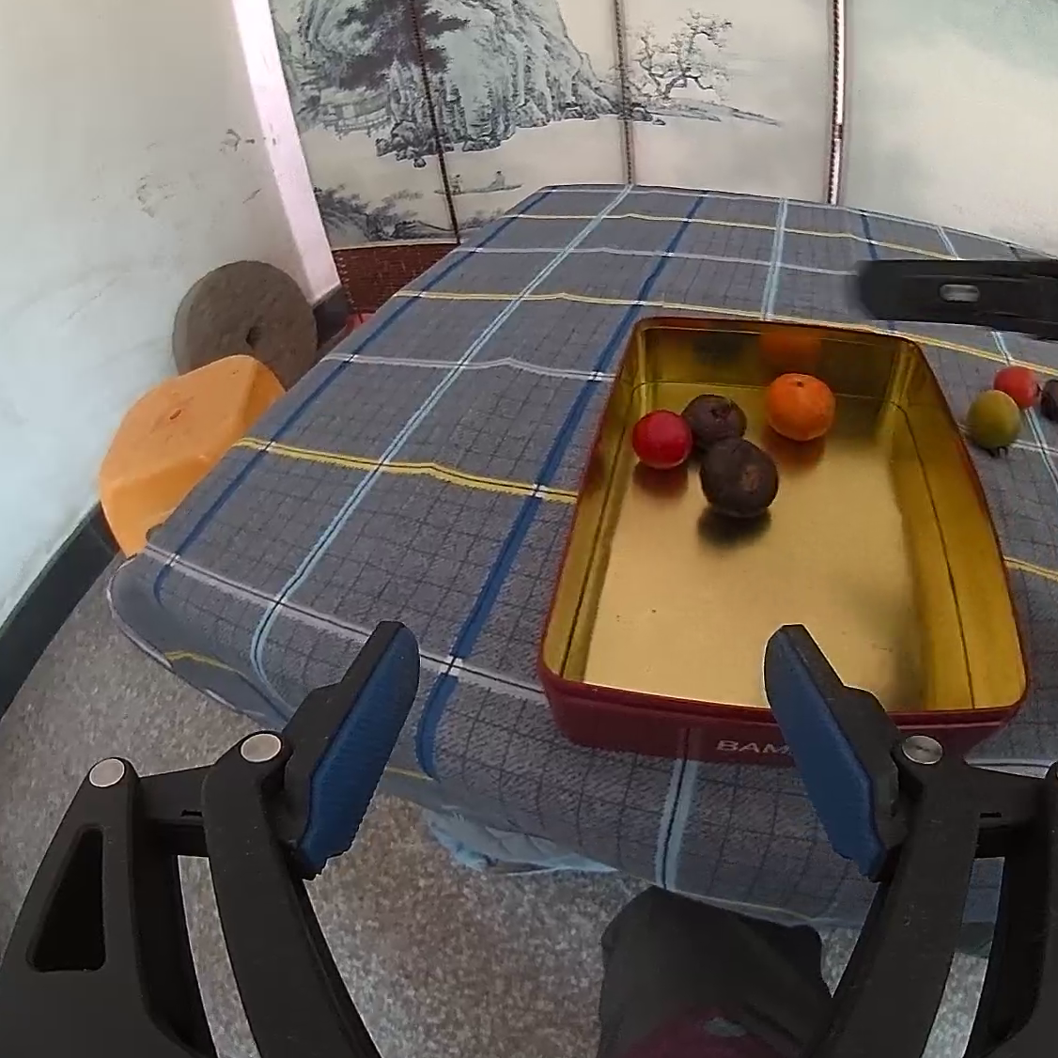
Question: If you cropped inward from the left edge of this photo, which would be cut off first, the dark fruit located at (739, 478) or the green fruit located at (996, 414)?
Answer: The dark fruit.

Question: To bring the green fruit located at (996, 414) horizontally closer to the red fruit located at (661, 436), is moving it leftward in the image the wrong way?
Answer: No.

